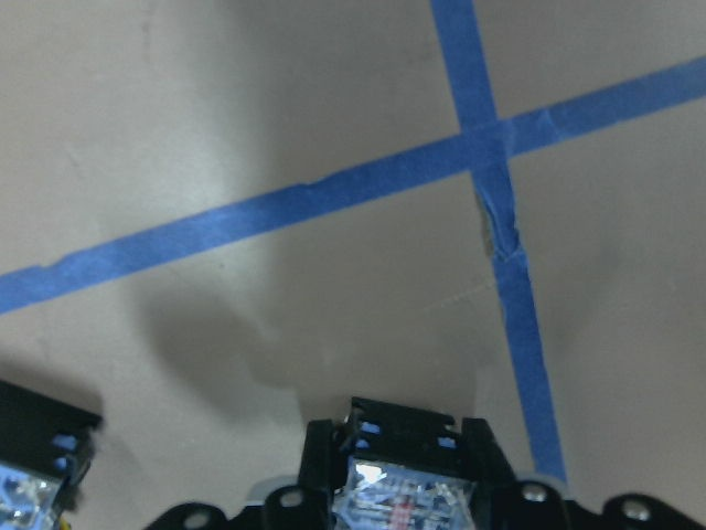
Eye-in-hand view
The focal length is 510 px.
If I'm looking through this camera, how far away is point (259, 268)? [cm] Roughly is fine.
approx. 14 cm
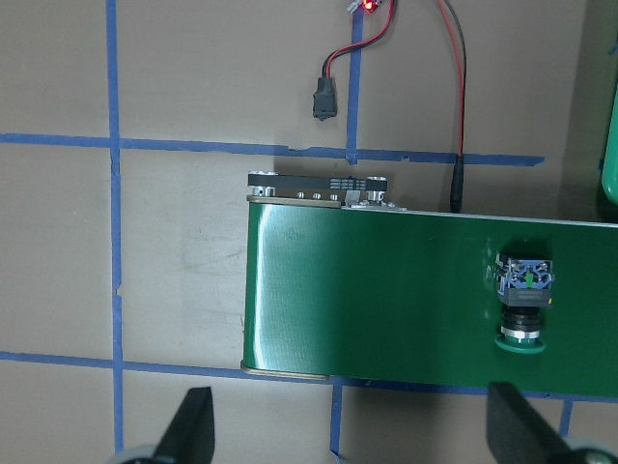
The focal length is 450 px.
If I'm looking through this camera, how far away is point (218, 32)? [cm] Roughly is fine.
approx. 43 cm
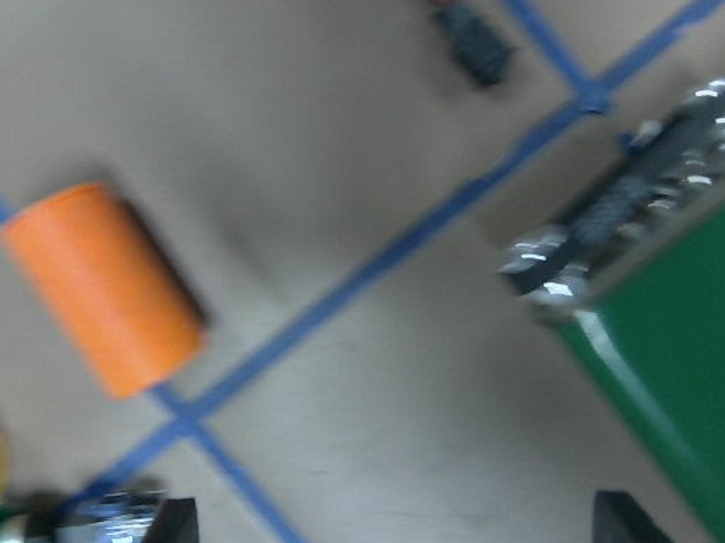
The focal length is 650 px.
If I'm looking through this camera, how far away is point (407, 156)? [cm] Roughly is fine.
approx. 29 cm
